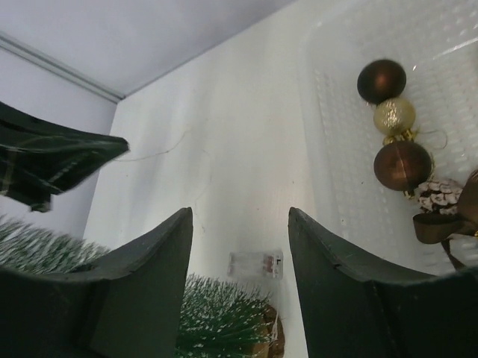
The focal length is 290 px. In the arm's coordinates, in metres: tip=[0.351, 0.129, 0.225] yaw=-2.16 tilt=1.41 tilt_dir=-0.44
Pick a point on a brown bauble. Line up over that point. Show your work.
Brown bauble: pixel (402, 164)
Where the gripper would land: (378, 266)
Gap right in the image ≈ 0.052 m
Gap up in the image ≈ 0.075 m
Image right, in the arm's axes = (cos(yaw), sin(yaw)) = (cos(-2.16), sin(-2.16)) = (-0.556, -0.831)
Image up, in the arm's axes = (-sin(yaw), cos(yaw)) = (0.831, -0.556)
Move = gap right · image right + gap up · image up = 0.052 · (-0.556, -0.831) + 0.075 · (0.831, -0.556) = (0.033, -0.085) m
Goal = tip + move = (0.351, 0.129) + (0.033, -0.085) = (0.384, 0.044) m
Distance to move = √(0.033² + (-0.085)²) = 0.091 m
Lined up already (within 0.02 m)? 0.091 ≥ 0.02, so no
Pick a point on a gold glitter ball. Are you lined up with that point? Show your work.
Gold glitter ball: pixel (393, 117)
Where the gripper would land: (378, 266)
Gap right in the image ≈ 0.055 m
Gap up in the image ≈ 0.130 m
Image right, in the arm's axes = (cos(yaw), sin(yaw)) = (cos(-2.16), sin(-2.16)) = (-0.556, -0.831)
Image up, in the arm's axes = (-sin(yaw), cos(yaw)) = (0.831, -0.556)
Move = gap right · image right + gap up · image up = 0.055 · (-0.556, -0.831) + 0.130 · (0.831, -0.556) = (0.077, -0.118) m
Goal = tip + move = (0.351, 0.129) + (0.077, -0.118) = (0.428, 0.011) m
Distance to move = √(0.077² + (-0.118)²) = 0.141 m
Lined up (within 0.02 m)? 0.141 ≥ 0.02, so no
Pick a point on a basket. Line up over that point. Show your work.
Basket: pixel (429, 35)
Where the gripper would land: (378, 266)
Gap right in the image ≈ 0.106 m
Gap up in the image ≈ 0.212 m
Image right, in the arm's axes = (cos(yaw), sin(yaw)) = (cos(-2.16), sin(-2.16)) = (-0.556, -0.831)
Image up, in the arm's axes = (-sin(yaw), cos(yaw)) = (0.831, -0.556)
Move = gap right · image right + gap up · image up = 0.106 · (-0.556, -0.831) + 0.212 · (0.831, -0.556) = (0.117, -0.206) m
Goal = tip + move = (0.351, 0.129) + (0.117, -0.206) = (0.468, -0.077) m
Distance to move = √(0.117² + (-0.206)²) = 0.237 m
Lined up already (within 0.02 m)? 0.237 ≥ 0.02, so no
